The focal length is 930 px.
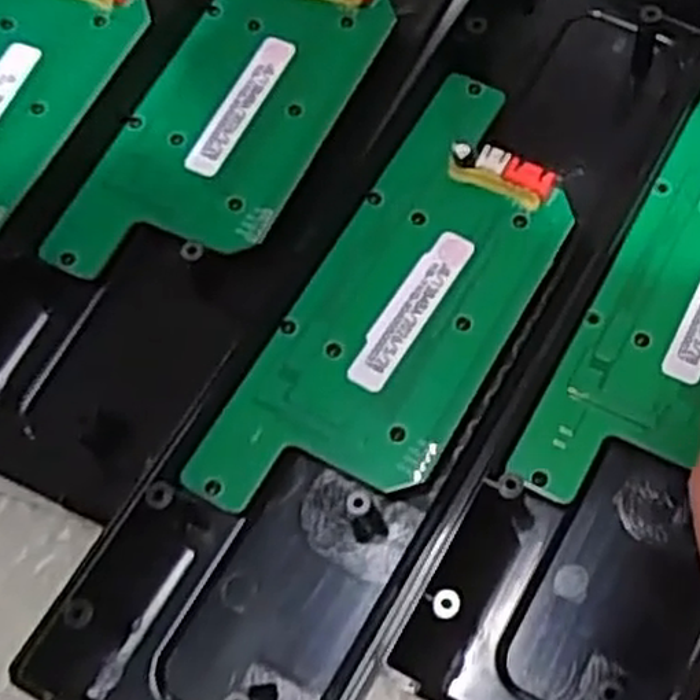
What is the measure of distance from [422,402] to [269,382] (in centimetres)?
4.0

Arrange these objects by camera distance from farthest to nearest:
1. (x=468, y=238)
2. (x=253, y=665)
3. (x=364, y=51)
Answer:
(x=364, y=51)
(x=468, y=238)
(x=253, y=665)

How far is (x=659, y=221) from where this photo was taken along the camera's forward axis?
0.24 metres

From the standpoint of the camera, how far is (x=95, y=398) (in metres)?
0.26

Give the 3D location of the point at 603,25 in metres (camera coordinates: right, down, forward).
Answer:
(0.078, -0.100, 0.281)

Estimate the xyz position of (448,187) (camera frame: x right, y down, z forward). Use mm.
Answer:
(28, -45, 259)

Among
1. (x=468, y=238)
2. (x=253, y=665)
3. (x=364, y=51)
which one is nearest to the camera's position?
(x=253, y=665)

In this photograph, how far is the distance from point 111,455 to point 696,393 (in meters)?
0.15

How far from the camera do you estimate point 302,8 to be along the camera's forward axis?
291 millimetres

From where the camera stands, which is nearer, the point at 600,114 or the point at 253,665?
the point at 253,665

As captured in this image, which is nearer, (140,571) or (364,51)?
(140,571)

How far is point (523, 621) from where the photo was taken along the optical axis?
0.22 meters

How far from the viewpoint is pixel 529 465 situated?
0.744 feet

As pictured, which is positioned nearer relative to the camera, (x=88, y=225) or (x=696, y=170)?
(x=696, y=170)

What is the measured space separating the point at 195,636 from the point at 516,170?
14.4cm

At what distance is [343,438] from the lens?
23.8cm

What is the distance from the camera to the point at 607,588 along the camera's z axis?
0.722ft

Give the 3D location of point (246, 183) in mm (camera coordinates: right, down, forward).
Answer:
(-27, -46, 271)

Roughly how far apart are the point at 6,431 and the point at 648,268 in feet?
0.56

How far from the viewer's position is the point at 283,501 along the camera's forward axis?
241 millimetres

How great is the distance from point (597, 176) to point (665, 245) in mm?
32

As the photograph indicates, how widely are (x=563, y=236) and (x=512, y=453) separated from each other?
6.2 cm

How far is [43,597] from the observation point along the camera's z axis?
0.24 metres
